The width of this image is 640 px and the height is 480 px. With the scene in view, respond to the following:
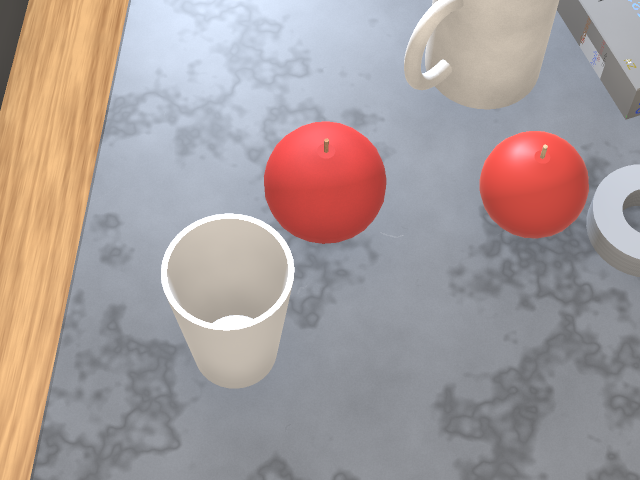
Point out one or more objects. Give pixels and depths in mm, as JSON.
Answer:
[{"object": "mug", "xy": [480, 49], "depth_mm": 730}]

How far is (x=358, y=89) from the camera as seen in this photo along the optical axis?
0.784 m

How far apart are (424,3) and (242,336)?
0.313 metres

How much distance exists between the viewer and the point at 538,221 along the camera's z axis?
69.5 centimetres

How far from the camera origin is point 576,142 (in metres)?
0.767

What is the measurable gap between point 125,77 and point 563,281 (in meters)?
0.299

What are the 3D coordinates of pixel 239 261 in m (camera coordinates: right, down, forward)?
(-0.042, 0.011, 0.657)

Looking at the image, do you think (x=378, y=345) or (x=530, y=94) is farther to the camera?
(x=530, y=94)

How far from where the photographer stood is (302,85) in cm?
78.5

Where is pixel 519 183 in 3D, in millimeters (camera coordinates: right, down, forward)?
(110, -31, 689)

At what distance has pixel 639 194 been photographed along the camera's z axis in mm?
733

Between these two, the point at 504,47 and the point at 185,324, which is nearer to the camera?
the point at 185,324

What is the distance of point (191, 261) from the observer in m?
0.642

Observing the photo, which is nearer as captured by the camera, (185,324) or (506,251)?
(185,324)

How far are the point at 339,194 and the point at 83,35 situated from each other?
1.106m

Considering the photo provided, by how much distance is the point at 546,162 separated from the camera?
690 millimetres

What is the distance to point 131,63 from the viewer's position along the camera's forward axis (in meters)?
0.792

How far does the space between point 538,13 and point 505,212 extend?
0.115m
